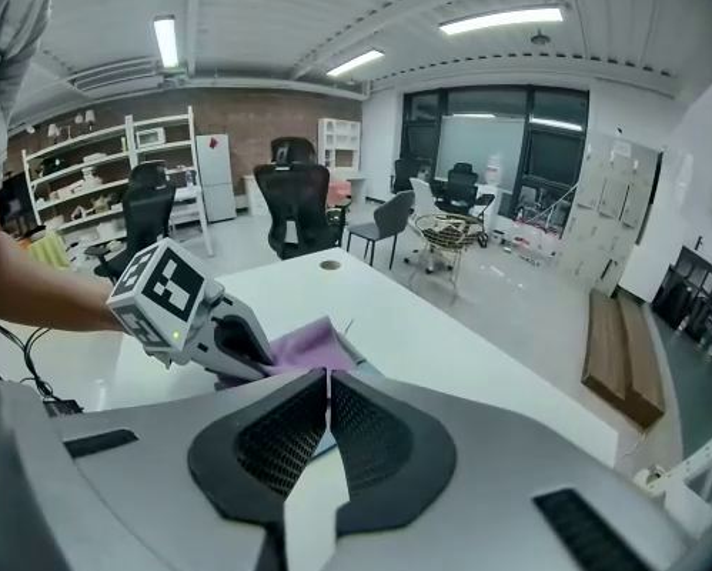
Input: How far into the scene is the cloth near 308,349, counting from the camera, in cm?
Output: 31.0
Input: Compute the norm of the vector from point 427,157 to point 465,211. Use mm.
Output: 1578
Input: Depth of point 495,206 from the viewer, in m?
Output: 2.901
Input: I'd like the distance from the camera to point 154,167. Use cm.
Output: 84.4
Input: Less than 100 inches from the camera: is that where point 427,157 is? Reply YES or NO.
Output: NO.
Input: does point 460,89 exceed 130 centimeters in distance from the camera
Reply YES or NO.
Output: YES.
